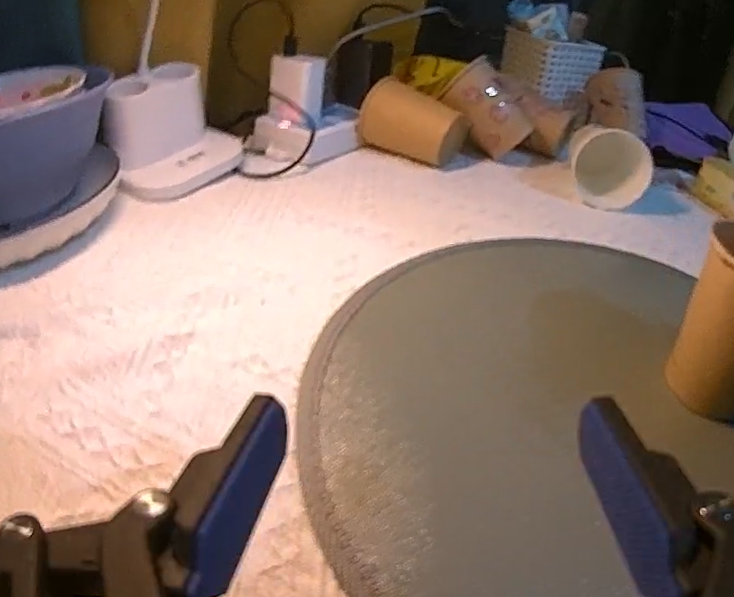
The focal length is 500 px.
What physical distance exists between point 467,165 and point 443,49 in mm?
239

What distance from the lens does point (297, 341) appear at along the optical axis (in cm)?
24.0

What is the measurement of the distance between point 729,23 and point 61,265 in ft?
4.350

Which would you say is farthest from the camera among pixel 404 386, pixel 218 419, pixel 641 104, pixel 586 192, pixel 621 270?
pixel 641 104

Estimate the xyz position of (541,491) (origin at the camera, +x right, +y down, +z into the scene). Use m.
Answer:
(0.066, 0.076, 0.176)

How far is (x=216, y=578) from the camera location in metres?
0.075

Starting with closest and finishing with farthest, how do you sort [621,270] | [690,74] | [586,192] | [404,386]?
1. [404,386]
2. [621,270]
3. [586,192]
4. [690,74]

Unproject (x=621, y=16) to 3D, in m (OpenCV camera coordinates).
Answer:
(0.649, -0.742, 1.040)

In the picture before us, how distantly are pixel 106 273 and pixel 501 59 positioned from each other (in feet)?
1.749

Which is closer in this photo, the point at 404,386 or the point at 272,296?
the point at 404,386

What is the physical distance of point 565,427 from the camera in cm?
20.3

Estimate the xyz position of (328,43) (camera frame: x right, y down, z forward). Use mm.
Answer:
(-43, -244, 441)

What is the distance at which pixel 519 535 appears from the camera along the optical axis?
16.1 centimetres

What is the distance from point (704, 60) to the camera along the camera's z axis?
0.903 m

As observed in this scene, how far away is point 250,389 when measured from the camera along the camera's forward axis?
0.697ft

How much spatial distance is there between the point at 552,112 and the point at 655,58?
2.774ft

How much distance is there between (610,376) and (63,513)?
0.253 m

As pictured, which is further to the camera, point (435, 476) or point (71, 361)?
point (71, 361)

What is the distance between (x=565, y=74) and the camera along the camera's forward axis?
20.41 inches

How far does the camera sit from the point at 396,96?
0.419m

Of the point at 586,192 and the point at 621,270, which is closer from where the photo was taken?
the point at 621,270

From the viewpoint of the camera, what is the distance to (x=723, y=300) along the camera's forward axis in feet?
0.573

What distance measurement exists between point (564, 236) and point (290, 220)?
20.0cm
